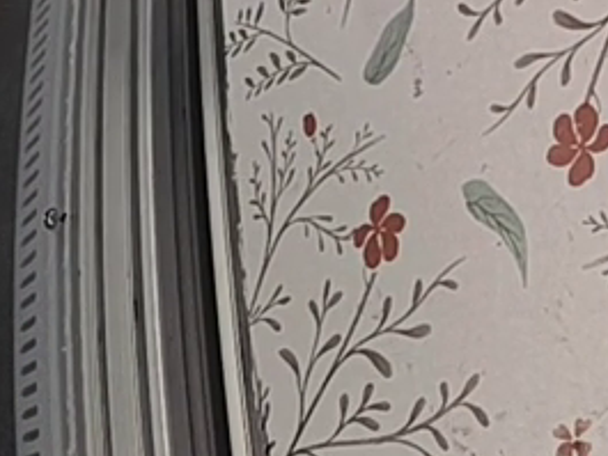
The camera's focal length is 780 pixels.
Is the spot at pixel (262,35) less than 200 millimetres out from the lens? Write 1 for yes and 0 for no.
0

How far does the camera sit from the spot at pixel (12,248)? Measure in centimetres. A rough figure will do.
It's roughly 40 centimetres from the lens.

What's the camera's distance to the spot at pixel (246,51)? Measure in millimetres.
I'd say 279 millimetres.

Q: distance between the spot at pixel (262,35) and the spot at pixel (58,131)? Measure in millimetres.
153 millimetres

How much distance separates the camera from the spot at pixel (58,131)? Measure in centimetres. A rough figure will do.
The camera is 38 centimetres from the spot at pixel (58,131).

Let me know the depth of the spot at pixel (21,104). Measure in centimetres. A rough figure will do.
Maybe 43 centimetres.

